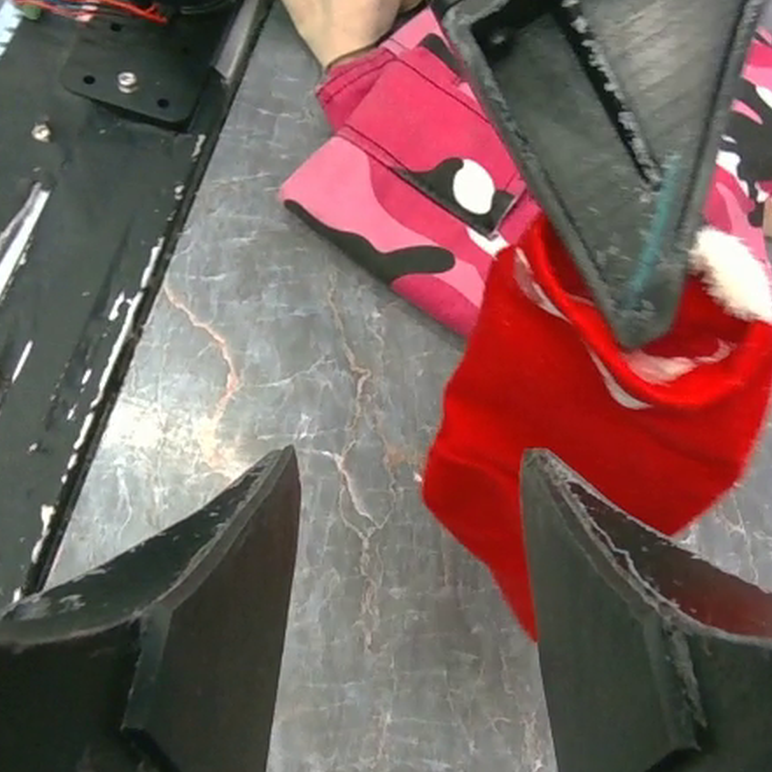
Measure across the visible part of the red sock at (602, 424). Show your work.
Actual size ≈ 7.6 cm
Opposite edges: (460, 368), (737, 477)
Apparent size = √((737 − 460)² + (477 − 368)²) = 298 px
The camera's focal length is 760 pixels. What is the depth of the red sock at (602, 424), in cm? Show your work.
Depth = focal length × actual size / apparent size = 760 × 7.6 / 298 = 19.4 cm
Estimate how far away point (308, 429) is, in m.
0.37
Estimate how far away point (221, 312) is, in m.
0.38
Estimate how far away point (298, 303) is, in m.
0.40
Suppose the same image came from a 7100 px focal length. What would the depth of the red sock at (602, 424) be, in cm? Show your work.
Depth = focal length × actual size / apparent size = 7100 × 7.6 / 298 = 181.1 cm
